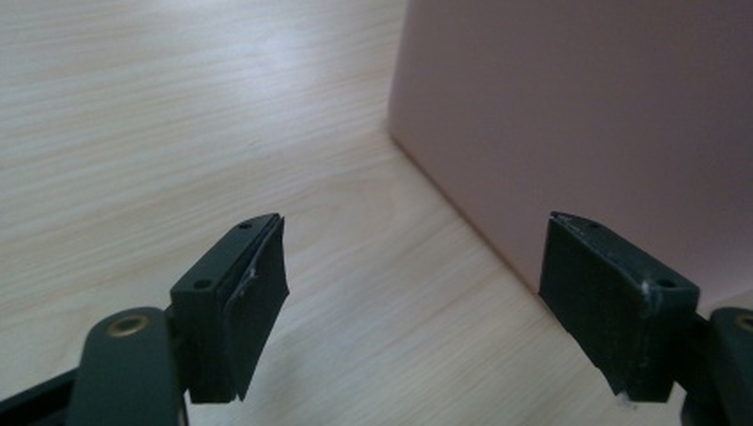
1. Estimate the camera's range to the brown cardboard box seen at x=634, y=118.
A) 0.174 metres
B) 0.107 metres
B) 0.107 metres
